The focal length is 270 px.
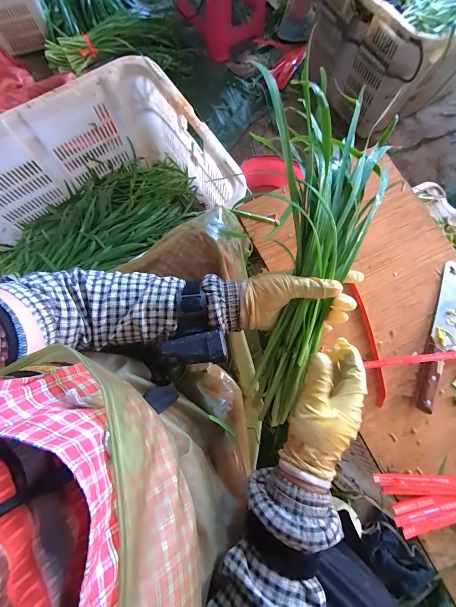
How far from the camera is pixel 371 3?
734 mm

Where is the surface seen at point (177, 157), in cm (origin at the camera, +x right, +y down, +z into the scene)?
(-14.7, -42.4, 79.3)

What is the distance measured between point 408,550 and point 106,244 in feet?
3.61

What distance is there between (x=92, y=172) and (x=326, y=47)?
0.86 meters

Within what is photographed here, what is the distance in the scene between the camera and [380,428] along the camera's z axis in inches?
17.63

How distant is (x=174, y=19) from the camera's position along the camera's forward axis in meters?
1.10

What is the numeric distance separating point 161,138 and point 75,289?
0.68 m

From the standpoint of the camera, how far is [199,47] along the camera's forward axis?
1156 millimetres

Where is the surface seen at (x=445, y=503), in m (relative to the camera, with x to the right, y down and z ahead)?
(0.332, 0.306, 0.416)

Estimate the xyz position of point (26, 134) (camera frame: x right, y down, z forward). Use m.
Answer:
(-0.457, -0.383, 0.618)

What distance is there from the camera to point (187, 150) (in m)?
0.72

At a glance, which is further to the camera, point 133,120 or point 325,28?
point 325,28

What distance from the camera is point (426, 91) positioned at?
0.93m

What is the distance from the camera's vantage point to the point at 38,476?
0.15 metres

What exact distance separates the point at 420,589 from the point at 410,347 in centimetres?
69.8

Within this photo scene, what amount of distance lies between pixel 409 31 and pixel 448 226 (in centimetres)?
56.8

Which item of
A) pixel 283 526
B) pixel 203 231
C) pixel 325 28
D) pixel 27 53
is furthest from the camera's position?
pixel 27 53

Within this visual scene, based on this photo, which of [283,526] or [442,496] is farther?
[442,496]

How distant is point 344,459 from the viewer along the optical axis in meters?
0.61

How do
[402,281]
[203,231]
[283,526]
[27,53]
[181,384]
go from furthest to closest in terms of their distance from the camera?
[27,53] > [402,281] > [203,231] > [181,384] > [283,526]

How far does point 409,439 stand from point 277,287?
0.36 metres

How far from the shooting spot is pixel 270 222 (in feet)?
1.72

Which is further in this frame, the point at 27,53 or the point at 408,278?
the point at 27,53
